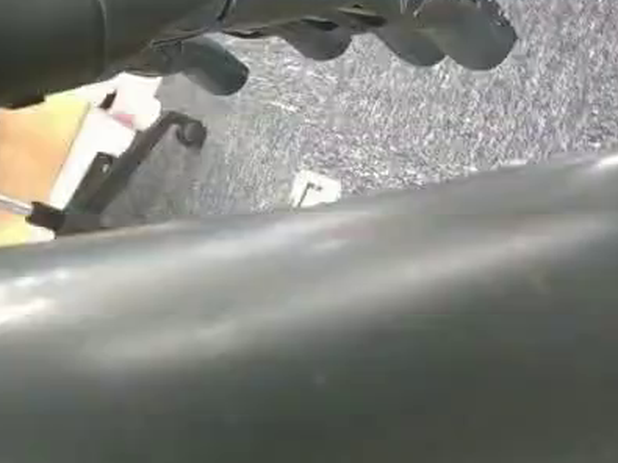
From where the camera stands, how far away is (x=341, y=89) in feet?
1.596

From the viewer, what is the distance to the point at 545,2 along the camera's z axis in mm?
368

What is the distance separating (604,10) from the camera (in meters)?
0.337

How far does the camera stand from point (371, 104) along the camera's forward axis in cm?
45.5

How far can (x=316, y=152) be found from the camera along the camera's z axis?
48.4 centimetres

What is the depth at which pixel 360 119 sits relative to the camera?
459 mm

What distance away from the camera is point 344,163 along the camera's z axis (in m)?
0.455

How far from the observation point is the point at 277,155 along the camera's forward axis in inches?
20.48
